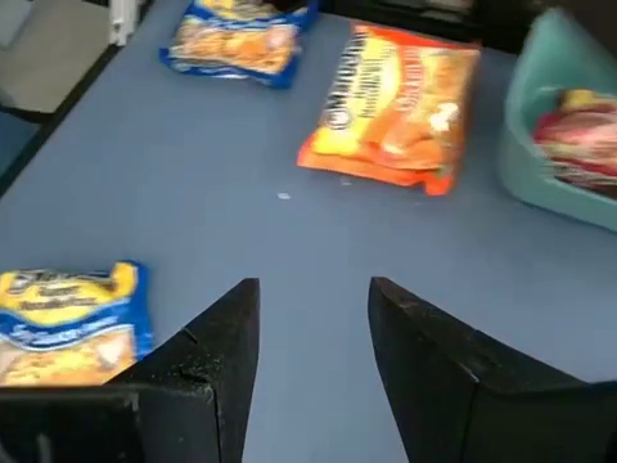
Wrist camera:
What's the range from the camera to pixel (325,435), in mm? Approximately 275mm.
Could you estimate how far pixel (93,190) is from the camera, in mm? About 376mm from the camera.
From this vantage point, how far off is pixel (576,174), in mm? That's 276mm.
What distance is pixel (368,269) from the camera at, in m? I'd say 0.318m.
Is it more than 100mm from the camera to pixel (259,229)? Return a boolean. true
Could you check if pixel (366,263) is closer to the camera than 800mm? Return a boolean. true
